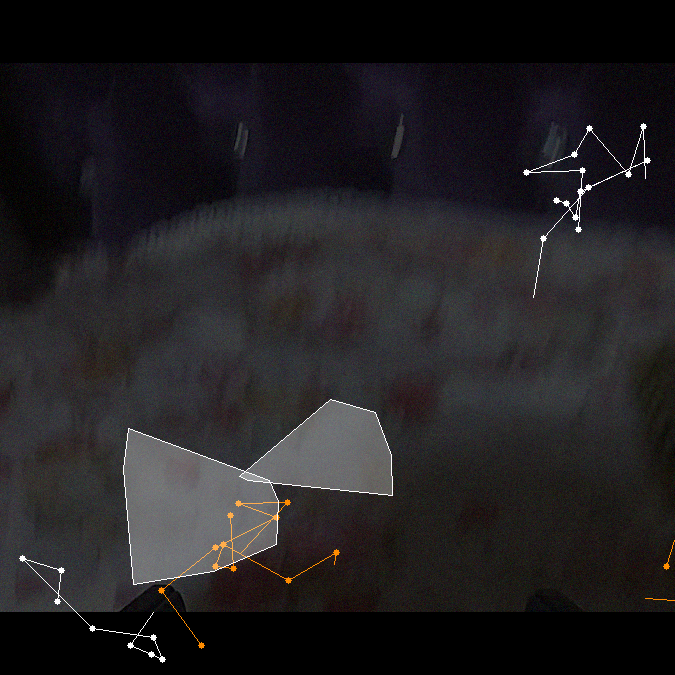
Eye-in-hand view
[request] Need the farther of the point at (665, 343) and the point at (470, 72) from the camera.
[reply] The point at (470, 72).
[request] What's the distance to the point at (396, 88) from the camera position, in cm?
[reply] 41.3 cm.
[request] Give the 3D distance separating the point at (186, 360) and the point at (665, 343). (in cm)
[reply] 20.1 cm.
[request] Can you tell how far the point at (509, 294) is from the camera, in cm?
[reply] 33.8 cm.
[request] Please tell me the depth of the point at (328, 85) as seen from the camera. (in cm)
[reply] 42.4 cm.
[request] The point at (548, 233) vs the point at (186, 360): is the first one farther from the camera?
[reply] Yes.
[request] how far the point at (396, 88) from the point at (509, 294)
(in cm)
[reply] 15.0 cm.
